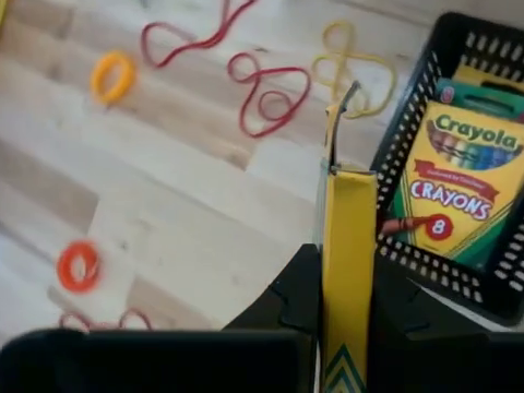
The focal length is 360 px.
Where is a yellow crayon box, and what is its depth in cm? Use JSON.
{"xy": [475, 152], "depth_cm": 22.9}
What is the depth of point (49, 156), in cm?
39.1
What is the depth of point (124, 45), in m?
0.36
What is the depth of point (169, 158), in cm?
33.8
